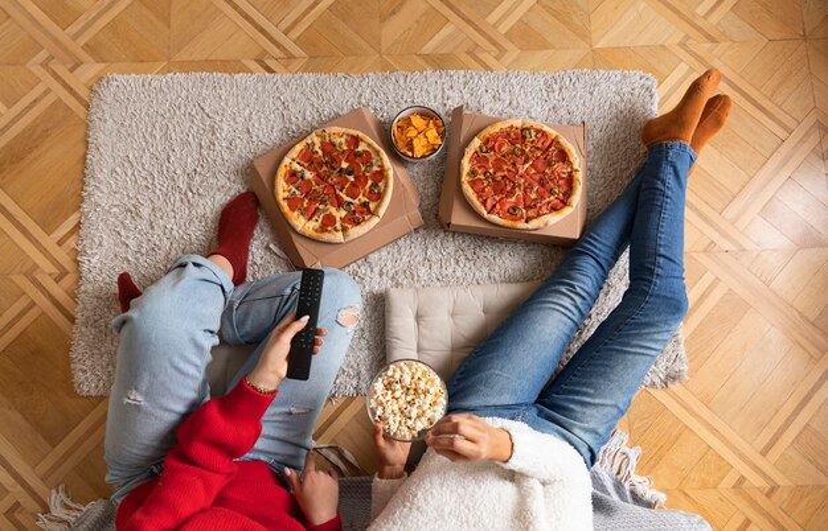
* **the pizza box located at (x=359, y=246) z distance from camera:** 2.27 m
* **est. distance the black remote control located at (x=310, y=329) to the red sock located at (x=237, y=233):** 0.40 m
* **distance from camera to the pepperoni pizza located at (x=520, y=175):** 2.27 m
